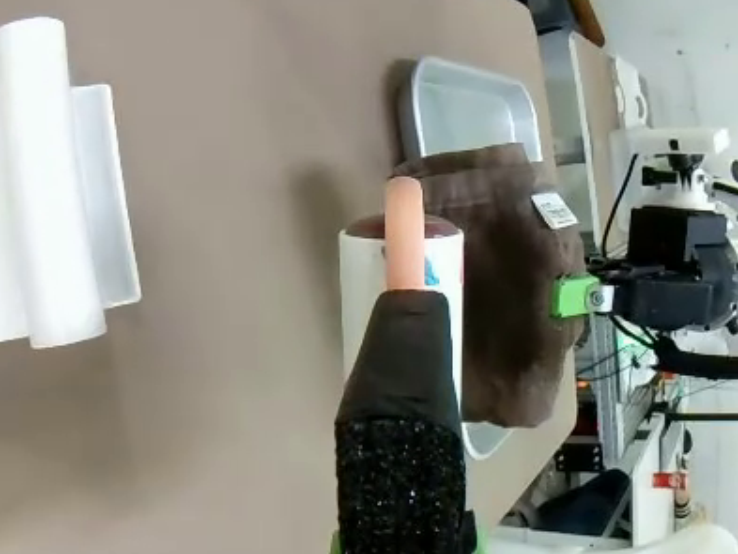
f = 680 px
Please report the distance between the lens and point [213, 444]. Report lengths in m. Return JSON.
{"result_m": 0.365}
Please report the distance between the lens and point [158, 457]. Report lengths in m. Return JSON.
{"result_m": 0.333}
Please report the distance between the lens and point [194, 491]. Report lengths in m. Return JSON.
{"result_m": 0.351}
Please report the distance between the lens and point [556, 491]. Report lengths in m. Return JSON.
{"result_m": 2.278}
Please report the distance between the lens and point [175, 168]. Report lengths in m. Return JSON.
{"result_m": 0.360}
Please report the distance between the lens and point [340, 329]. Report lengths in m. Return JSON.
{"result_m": 0.474}
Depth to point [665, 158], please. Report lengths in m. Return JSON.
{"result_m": 0.474}
